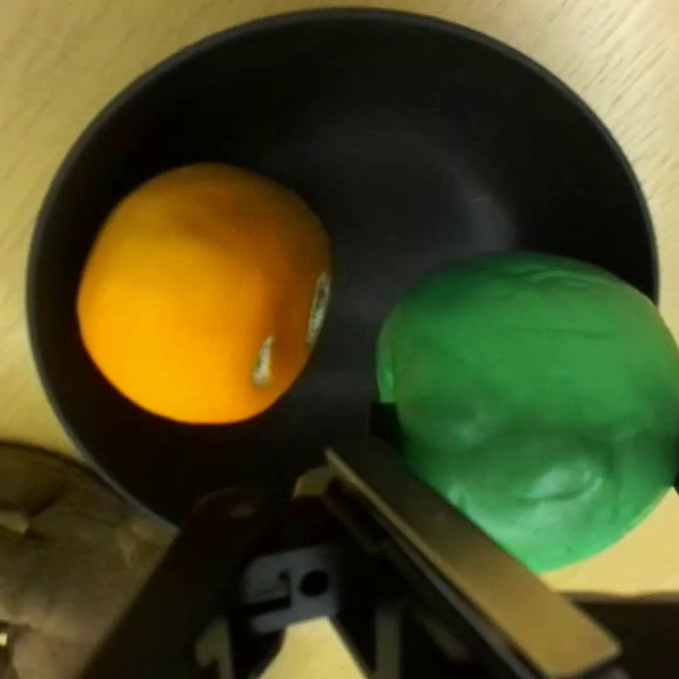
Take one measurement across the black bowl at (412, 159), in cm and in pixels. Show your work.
Actual size ≈ 15.9 cm
Opposite edges: (36, 362), (576, 95)
Apparent size = √((576 − 36)² + (362 − 95)²) = 602 px
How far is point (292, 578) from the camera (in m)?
0.111
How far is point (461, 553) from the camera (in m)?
0.093
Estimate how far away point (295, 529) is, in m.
0.114
